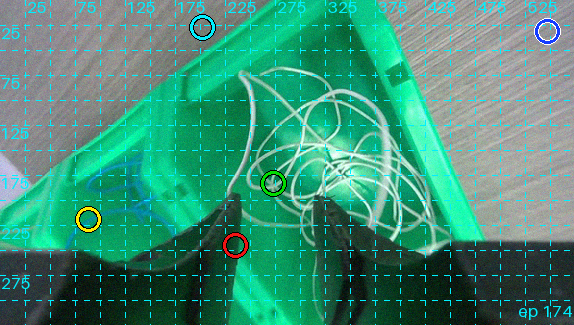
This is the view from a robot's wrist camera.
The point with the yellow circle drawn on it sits 20.9 cm from the camera.
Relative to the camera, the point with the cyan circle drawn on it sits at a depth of 19.0 cm.
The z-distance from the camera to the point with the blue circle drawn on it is 14.9 cm.
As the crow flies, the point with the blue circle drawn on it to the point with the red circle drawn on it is 18.7 cm.
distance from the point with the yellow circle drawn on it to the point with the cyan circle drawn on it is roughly 15.8 cm
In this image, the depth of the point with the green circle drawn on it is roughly 20.6 cm.
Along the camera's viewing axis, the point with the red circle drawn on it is 11.7 cm out.
